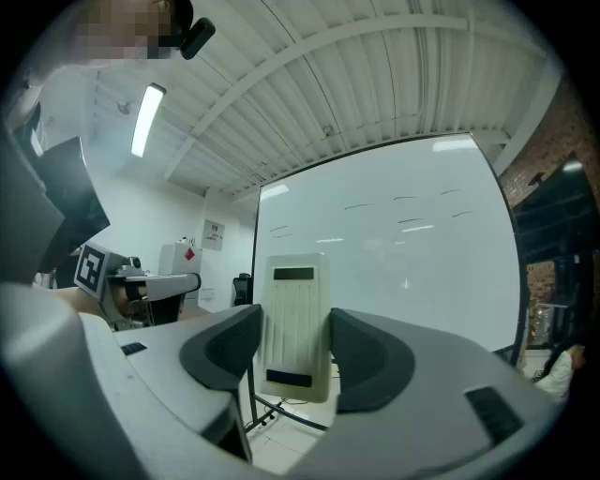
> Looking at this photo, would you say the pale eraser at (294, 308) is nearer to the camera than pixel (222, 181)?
yes
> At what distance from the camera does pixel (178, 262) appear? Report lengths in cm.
149.2 cm
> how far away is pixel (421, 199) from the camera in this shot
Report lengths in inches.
14.2 in
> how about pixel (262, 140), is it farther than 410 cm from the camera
no
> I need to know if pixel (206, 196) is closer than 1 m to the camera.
no
